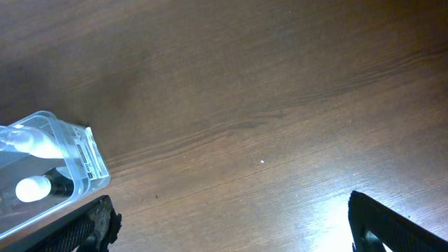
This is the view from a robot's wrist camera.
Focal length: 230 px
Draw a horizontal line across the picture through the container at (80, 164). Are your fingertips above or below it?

Below.

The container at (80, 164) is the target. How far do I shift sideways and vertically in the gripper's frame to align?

Left: 20.6 centimetres / down: 11.5 centimetres.

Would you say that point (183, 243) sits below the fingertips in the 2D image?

Yes.

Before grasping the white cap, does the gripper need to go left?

Yes.

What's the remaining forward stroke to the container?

Roughly 19.9 centimetres.

